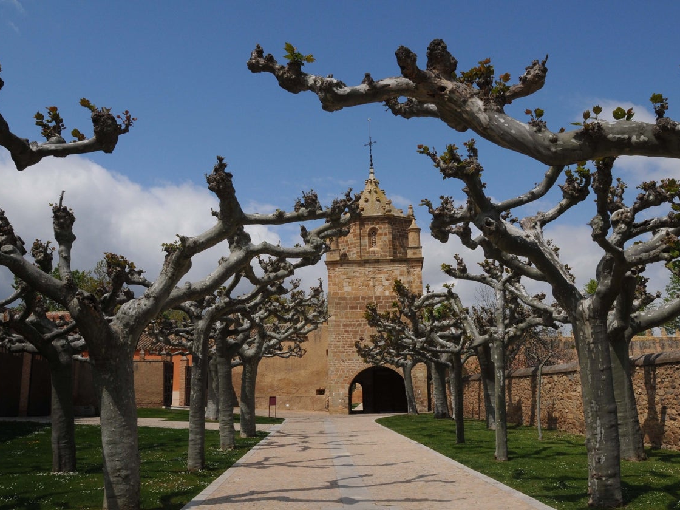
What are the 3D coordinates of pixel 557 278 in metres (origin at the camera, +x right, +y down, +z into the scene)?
(2.96, 0.32, 8.46)

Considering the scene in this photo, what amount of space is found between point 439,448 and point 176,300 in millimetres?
9295

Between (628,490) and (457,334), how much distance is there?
928cm

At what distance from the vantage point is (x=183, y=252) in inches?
335

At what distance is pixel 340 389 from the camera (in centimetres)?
3544

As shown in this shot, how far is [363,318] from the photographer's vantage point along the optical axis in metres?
36.0

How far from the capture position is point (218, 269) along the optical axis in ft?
30.7

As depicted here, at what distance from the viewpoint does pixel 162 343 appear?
32.9m

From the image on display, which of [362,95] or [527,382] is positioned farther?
[527,382]

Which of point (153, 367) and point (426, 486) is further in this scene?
point (153, 367)

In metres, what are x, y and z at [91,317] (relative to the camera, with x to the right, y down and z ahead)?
(-2.92, 0.73, 7.38)

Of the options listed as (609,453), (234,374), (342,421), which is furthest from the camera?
(234,374)

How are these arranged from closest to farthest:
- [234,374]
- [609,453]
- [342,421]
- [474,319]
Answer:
[609,453], [474,319], [342,421], [234,374]

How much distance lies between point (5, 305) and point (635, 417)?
1193 cm

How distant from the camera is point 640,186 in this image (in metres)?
8.98

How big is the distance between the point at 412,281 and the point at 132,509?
2958 cm

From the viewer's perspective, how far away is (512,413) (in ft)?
79.4

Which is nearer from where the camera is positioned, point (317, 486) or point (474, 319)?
point (317, 486)

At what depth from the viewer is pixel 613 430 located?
7.88 m

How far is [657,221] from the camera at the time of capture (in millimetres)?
8508

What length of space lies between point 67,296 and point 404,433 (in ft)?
49.6

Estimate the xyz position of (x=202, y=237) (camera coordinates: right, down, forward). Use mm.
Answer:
(-1930, -243, 8799)

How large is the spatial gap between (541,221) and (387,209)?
28.3 m
